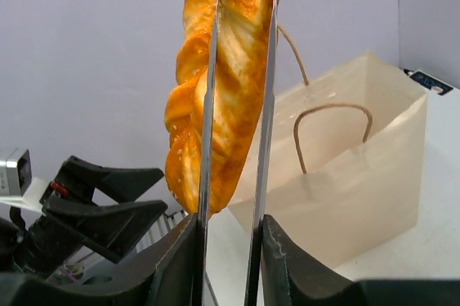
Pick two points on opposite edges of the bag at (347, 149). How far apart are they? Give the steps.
Actual size ≈ 33.9 cm
Opposite edges: (336, 266), (356, 58)
Size in pixels = sqrt((356 - 336)^2 + (266 - 58)^2) = 209 px
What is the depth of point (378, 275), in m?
0.55
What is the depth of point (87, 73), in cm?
57.5
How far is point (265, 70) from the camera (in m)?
0.18
